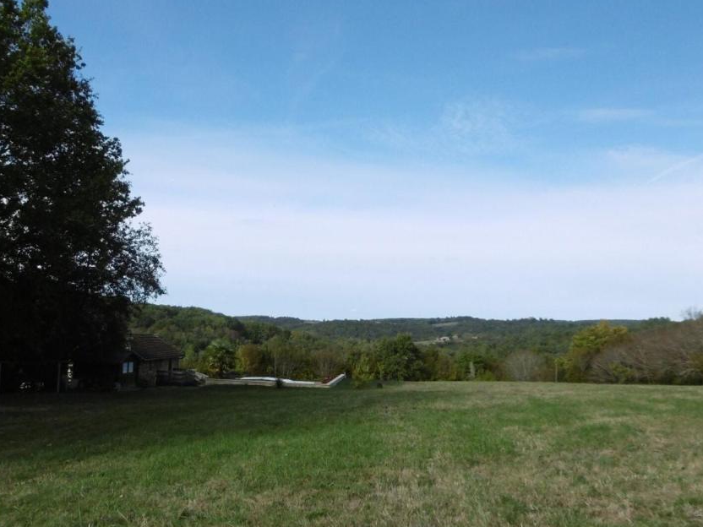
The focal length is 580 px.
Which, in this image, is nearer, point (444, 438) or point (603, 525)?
point (603, 525)

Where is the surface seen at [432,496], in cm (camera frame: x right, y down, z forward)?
(85, 249, 610)

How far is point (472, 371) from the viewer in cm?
6988

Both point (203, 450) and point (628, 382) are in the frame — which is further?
point (628, 382)

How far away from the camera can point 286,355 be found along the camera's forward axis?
232ft

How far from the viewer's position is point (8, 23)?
18.2 metres

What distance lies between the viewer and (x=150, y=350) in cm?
4369

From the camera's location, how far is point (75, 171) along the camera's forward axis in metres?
18.7

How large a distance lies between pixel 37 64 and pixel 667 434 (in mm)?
19854

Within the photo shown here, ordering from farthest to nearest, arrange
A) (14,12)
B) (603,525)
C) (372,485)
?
1. (14,12)
2. (372,485)
3. (603,525)

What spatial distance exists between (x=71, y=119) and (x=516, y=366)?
59.0 metres

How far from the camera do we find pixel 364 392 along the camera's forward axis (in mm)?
23673

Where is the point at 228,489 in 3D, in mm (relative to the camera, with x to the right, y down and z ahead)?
(-1370, 2520, 6204)

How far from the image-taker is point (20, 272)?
18.4 meters

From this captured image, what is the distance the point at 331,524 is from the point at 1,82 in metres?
17.4

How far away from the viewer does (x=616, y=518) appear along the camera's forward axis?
539 centimetres

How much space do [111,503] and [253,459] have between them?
261 cm

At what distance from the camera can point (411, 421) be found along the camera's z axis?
12509 mm

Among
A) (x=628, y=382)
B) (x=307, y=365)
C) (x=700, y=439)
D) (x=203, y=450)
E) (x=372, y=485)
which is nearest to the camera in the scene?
(x=372, y=485)

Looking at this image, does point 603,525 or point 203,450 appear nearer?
point 603,525

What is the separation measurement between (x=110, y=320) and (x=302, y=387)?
48.3 feet

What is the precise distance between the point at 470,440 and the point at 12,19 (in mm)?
19220

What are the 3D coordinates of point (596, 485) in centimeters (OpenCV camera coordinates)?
(279, 256, 671)
